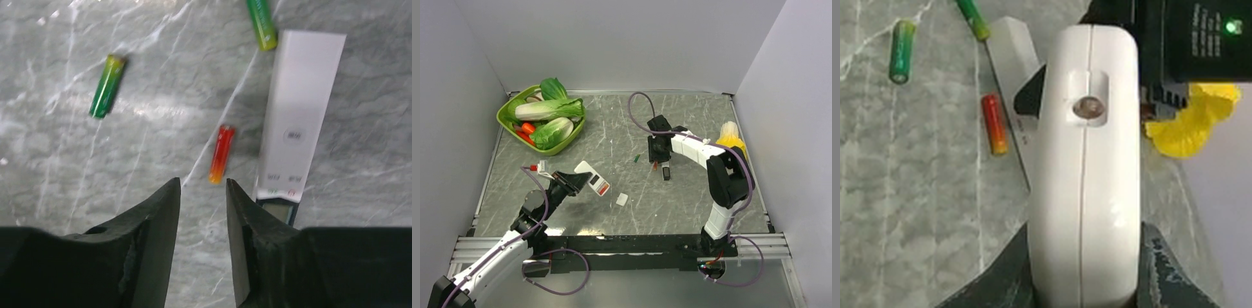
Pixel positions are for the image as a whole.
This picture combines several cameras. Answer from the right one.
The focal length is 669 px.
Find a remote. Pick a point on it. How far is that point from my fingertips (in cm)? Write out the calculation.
Where the fingertips would meet: at (1098, 237), depth ≈ 14.9 cm
Remote: at (1089, 169), depth ≈ 9.8 cm
Forward = object depth - fingertip depth = 9.8 - 14.9 = -5.1 cm
Right of the fingertips ≈ 0.1 cm
Down from the fingertips ≈ -1.6 cm
Straight-line distance = √(forward² + right² + down²) = √((-5.1)² + 0.1² + (-1.6)²) = 5.3 cm
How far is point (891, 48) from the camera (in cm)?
39.4
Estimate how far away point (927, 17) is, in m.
0.440
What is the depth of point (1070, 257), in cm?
9.4
